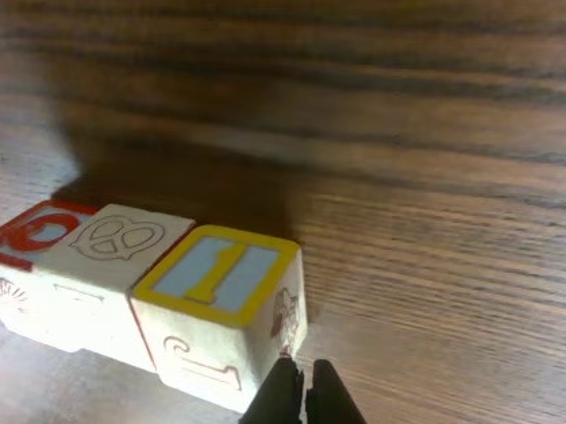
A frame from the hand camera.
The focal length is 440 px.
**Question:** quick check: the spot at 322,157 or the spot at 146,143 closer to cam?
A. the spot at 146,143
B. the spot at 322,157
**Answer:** B

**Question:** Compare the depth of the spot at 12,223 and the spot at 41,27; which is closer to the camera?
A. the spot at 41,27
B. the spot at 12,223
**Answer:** A

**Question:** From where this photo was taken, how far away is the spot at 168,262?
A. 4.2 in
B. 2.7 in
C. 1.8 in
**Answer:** A

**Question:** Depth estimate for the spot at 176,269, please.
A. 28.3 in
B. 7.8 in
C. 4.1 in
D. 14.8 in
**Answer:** C

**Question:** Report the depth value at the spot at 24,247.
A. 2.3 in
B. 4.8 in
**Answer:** B

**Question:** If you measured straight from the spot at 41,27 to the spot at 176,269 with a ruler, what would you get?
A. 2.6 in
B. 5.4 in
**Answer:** A

